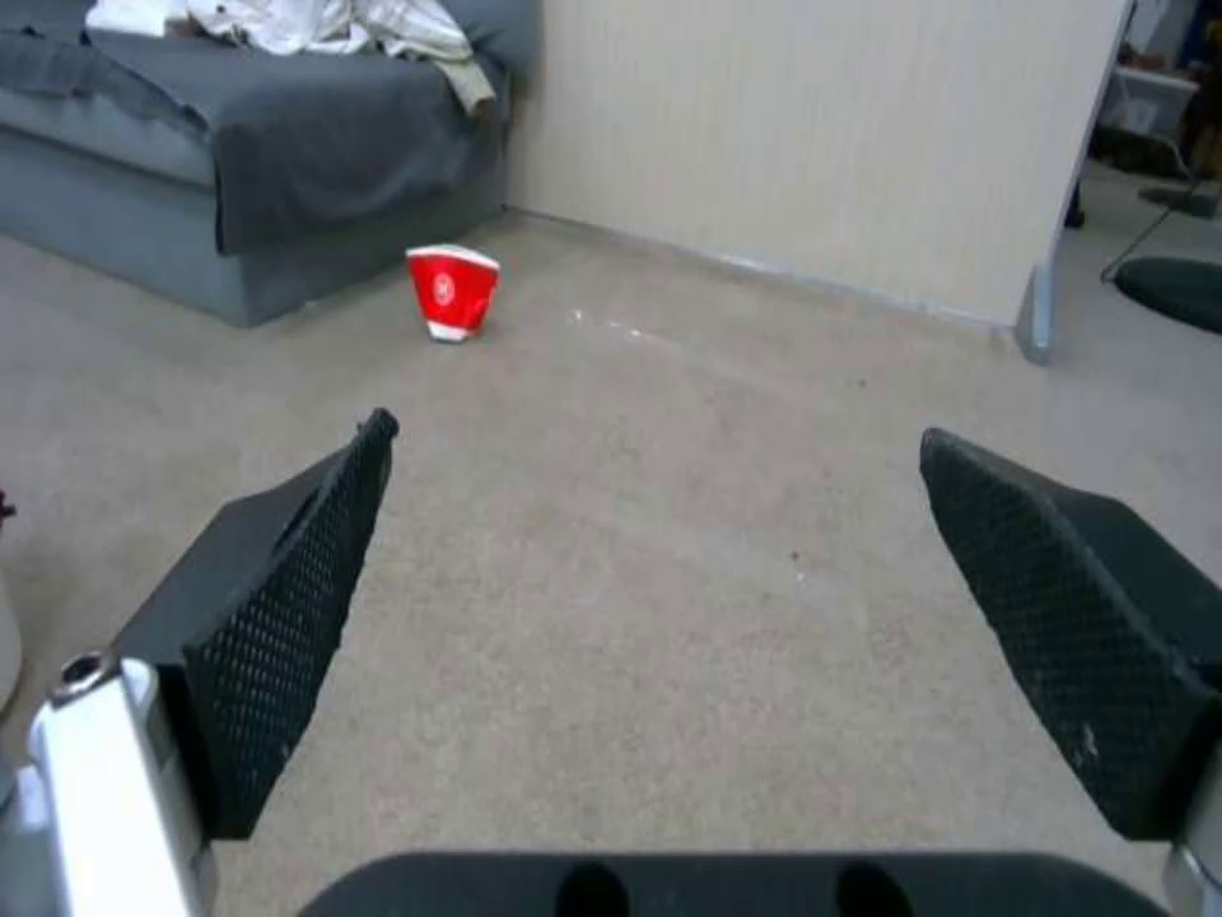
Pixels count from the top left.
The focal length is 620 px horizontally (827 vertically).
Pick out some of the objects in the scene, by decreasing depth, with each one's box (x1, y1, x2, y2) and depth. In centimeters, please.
- white plastic container: [1099, 66, 1199, 139], 281.2 cm
- black round base: [1115, 257, 1222, 334], 142.9 cm
- gray sofa: [0, 89, 505, 326], 101.2 cm
- red paper cup: [406, 245, 500, 343], 98.1 cm
- dark gray blanket: [0, 0, 502, 253], 94.2 cm

